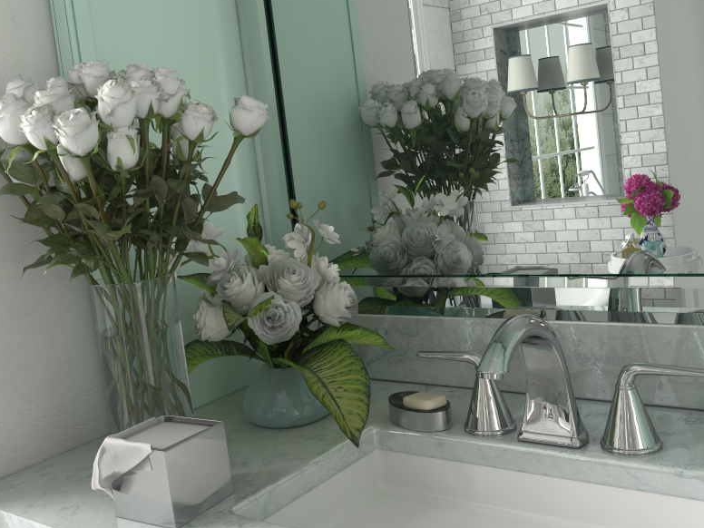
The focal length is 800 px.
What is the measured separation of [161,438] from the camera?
1102mm

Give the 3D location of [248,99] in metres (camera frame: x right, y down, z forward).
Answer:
(-0.16, -0.25, 1.21)

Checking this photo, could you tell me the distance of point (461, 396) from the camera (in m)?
1.48

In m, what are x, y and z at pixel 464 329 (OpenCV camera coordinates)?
(0.20, 0.12, 1.49)

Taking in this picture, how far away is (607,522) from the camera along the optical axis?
3.79 ft

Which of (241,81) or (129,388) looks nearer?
(129,388)

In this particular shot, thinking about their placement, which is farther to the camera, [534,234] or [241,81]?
[241,81]

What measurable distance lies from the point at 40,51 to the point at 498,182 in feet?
2.74

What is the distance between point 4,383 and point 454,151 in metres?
0.87

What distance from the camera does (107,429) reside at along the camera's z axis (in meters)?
1.48

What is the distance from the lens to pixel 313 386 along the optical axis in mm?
1267

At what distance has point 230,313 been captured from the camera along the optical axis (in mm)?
1289

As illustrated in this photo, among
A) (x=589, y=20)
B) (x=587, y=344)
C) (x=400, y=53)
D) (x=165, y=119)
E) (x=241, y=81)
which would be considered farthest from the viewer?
(x=241, y=81)

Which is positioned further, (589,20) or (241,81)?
(241,81)

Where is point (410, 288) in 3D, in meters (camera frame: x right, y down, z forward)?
(0.11, 0.05, 1.54)

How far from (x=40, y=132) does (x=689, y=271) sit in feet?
3.18

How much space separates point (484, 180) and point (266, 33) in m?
0.57

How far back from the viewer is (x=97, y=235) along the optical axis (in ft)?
3.77

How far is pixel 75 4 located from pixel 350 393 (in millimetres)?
812

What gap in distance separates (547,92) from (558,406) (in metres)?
0.51

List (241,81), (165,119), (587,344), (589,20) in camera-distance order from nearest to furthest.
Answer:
(165,119) → (589,20) → (587,344) → (241,81)

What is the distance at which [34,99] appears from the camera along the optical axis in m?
1.08

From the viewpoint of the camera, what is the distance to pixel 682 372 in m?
1.10
